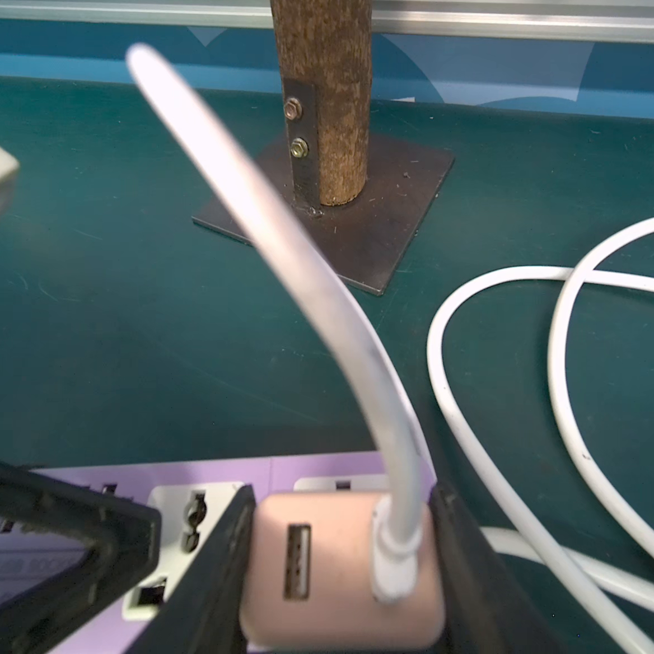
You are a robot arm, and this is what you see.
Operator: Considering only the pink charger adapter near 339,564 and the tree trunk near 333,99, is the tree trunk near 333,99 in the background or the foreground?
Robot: the background
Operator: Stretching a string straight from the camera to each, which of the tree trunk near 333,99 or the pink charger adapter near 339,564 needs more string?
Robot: the tree trunk
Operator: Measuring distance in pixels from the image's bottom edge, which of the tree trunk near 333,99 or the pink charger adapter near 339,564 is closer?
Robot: the pink charger adapter
